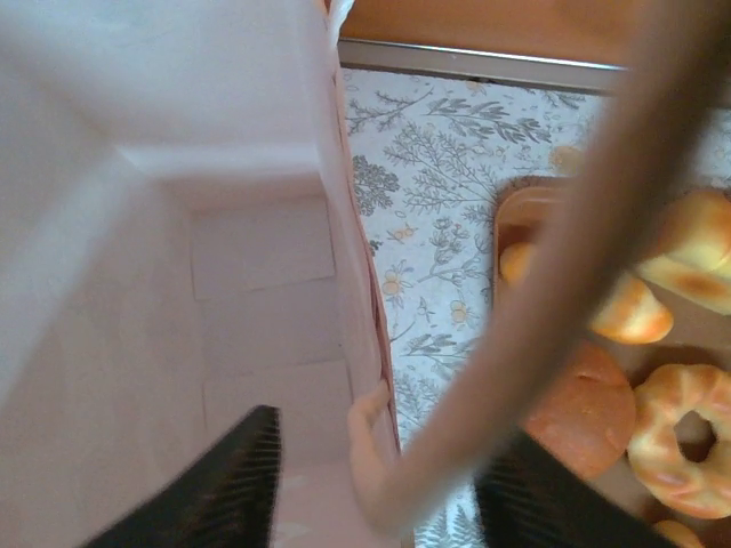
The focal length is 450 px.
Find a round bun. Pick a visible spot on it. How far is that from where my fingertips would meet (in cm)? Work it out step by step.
Where the fingertips would meet: pixel (374, 426), depth ≈ 9.6 cm
Round bun: pixel (583, 421), depth ≈ 28.4 cm
Ahead = object depth − fingertip depth = 28.4 − 9.6 = 18.8 cm
Right of the fingertips ≈ 13.8 cm
Down from the fingertips ≈ 6.3 cm
Straight-line distance = √(ahead² + right² + down²) = √(18.8² + 13.8² + 6.3²) = 24.2 cm
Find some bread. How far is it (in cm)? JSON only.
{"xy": [631, 319], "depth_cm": 31.6}
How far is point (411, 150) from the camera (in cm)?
37.6
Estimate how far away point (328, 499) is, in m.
0.306
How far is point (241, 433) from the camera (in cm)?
7.6
